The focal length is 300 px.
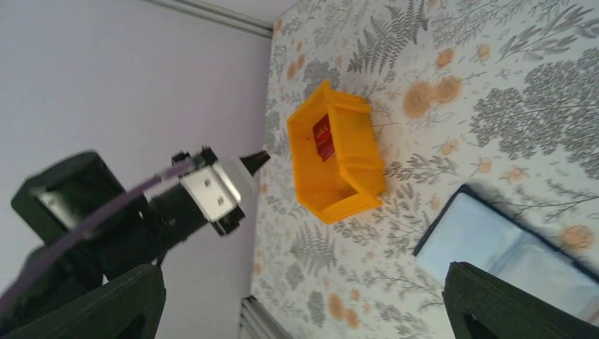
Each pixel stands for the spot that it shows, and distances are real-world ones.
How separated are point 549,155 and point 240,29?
0.722 m

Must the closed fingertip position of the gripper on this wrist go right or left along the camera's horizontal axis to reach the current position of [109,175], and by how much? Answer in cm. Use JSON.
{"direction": "left", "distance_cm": 17.2}

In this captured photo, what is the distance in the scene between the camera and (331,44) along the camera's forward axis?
547 mm

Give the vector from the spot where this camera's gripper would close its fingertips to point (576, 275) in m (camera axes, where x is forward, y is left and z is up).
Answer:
(0.133, -0.207, -0.044)

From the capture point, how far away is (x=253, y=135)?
2.656ft

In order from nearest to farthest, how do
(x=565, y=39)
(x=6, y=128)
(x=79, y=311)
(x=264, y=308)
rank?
(x=79, y=311)
(x=565, y=39)
(x=6, y=128)
(x=264, y=308)

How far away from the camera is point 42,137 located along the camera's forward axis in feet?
1.920

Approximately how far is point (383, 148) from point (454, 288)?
1.132 feet

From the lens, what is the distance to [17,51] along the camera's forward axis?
1.834 ft

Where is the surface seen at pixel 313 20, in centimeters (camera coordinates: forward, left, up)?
(60.4, -2.6, 30.3)

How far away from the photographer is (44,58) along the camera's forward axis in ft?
1.898

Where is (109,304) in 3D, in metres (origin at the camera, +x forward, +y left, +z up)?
(0.071, 0.045, -0.032)

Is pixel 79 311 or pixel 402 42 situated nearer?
pixel 79 311

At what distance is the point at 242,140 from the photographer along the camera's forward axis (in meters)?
0.796

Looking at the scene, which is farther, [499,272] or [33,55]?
[33,55]

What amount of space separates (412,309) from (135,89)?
0.676 m

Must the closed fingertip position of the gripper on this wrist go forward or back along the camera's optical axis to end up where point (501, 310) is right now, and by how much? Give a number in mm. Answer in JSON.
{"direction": "back", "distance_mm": 26}

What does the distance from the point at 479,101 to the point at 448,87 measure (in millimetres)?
44

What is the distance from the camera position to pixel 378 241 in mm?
419

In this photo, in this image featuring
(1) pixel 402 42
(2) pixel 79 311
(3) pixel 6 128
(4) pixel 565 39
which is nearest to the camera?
(2) pixel 79 311

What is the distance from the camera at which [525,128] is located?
27.4 cm

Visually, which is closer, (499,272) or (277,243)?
(499,272)

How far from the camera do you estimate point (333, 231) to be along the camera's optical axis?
0.508 meters

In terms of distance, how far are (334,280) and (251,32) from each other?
0.640 metres

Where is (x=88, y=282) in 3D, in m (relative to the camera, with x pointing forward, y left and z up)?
(0.270, 0.191, -0.099)

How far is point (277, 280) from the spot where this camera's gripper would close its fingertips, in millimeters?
613

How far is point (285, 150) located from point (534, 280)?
504mm
